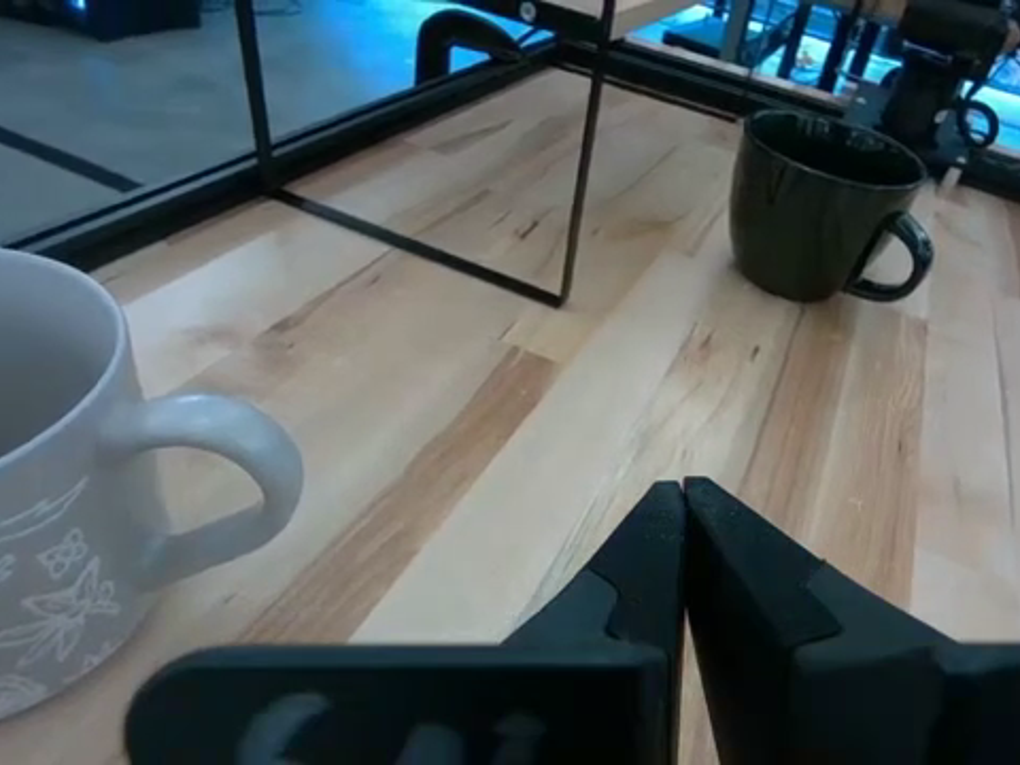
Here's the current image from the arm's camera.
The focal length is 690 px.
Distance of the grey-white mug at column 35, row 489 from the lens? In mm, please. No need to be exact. 147
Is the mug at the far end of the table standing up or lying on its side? It is standing upright.
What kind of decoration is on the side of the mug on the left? White line drawings of flowers and a butterfly
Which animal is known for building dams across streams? The beaver
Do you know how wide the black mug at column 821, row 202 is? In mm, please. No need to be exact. 102
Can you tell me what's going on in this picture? A dark gripper reaches over a wooden tabletop with two mugs on it and a black metal frame along the edge.
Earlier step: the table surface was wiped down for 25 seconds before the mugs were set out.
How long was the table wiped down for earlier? 25 seconds
